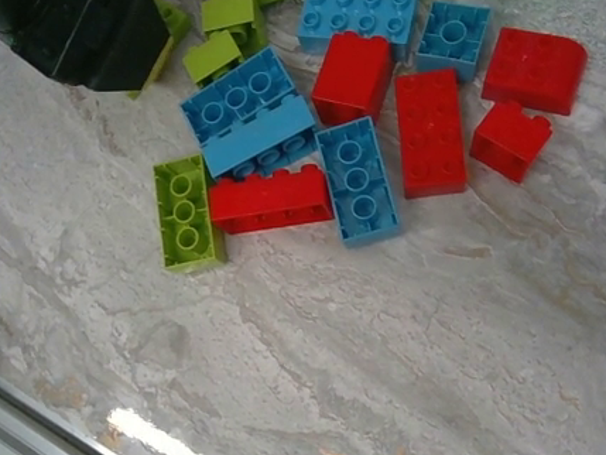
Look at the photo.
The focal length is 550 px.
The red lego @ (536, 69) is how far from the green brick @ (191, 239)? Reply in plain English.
It's about 8.1 inches.
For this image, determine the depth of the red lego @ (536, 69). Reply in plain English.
Close to 11.1 inches.
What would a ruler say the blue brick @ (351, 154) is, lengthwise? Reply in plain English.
Roughly 2.6 inches at its longest.
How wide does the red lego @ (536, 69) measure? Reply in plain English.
Around 1.8 inches, I'd say.
